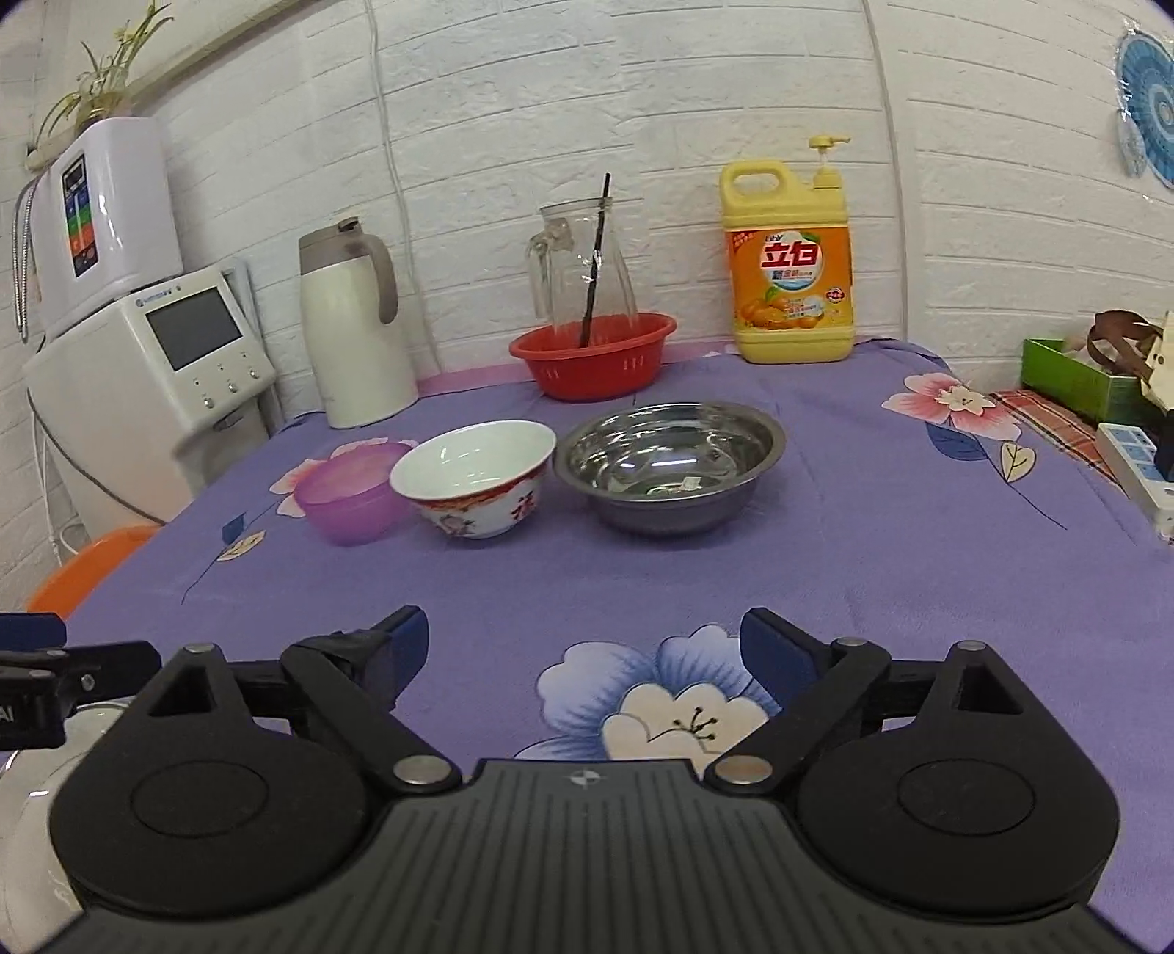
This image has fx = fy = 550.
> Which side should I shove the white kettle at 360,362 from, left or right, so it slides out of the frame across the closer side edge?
right
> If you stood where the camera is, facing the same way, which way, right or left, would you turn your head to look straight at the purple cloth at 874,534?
right
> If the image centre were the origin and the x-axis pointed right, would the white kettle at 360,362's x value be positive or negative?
negative
